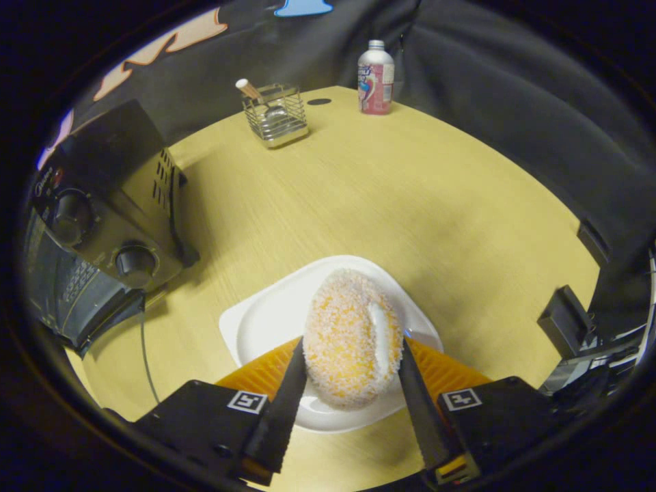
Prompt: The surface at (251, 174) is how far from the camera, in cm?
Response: 27 centimeters.

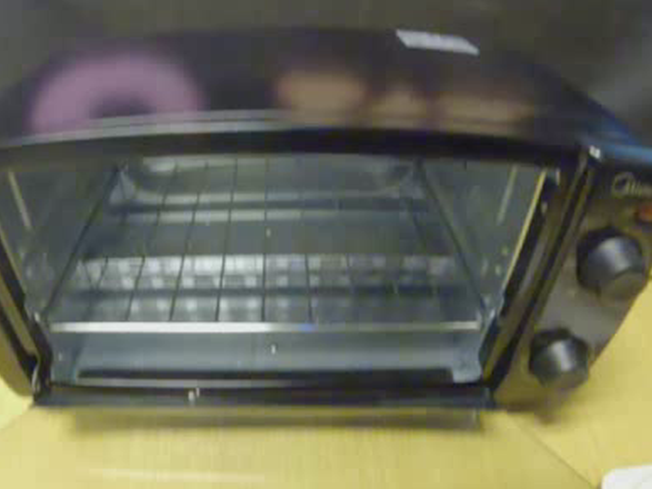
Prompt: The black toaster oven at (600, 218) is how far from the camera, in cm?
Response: 22 centimeters.

